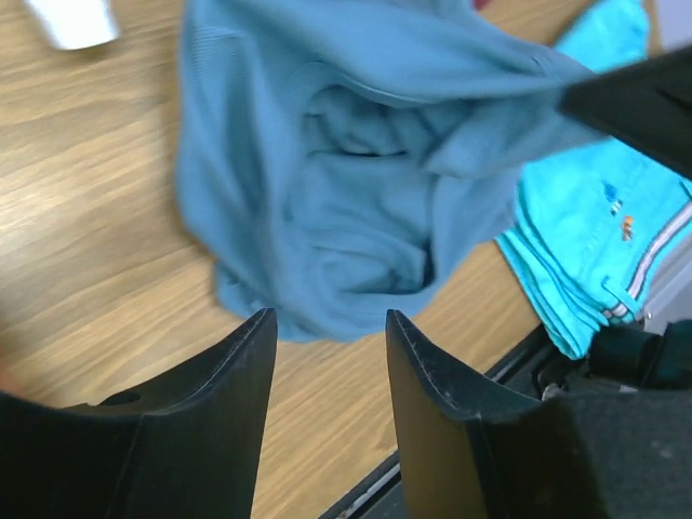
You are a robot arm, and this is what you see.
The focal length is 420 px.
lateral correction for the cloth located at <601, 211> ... right
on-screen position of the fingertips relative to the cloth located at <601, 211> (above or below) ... below
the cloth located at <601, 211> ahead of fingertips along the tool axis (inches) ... 9
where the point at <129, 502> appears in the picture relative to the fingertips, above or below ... below
